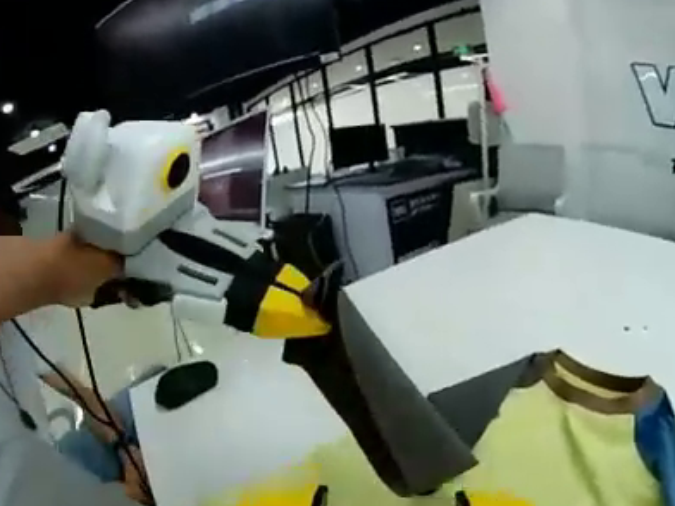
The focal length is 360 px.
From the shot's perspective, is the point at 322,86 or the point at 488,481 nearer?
the point at 488,481

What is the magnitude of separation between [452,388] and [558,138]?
2433mm

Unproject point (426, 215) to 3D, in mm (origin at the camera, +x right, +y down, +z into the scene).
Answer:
(594, -262, 2428)

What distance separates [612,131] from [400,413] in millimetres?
2722

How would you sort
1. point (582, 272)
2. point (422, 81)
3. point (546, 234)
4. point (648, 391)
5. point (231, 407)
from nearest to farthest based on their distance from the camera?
point (648, 391) < point (231, 407) < point (582, 272) < point (546, 234) < point (422, 81)

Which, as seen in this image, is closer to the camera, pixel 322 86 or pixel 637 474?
pixel 637 474

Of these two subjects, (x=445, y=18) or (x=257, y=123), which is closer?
(x=257, y=123)

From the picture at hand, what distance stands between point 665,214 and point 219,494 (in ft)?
5.509

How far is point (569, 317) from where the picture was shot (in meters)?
0.454

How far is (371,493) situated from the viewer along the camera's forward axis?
0.252 m

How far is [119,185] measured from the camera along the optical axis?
17.0 centimetres

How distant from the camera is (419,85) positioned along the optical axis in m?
3.804

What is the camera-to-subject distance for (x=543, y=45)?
1.969 meters

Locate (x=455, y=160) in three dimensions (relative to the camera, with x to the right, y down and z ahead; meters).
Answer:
(0.836, -0.700, 2.523)

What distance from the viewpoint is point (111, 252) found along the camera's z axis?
18.9cm

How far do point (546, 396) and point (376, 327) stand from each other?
0.903ft

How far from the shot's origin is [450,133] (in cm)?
330.4

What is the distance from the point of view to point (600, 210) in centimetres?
120.7

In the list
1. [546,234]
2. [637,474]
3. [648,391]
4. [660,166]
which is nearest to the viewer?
[637,474]

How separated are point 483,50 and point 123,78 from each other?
11.241 feet

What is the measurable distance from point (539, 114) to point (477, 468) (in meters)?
2.593

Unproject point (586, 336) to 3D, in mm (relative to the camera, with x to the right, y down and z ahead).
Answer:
(334, 100, 399)

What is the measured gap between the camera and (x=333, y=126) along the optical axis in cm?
525.3
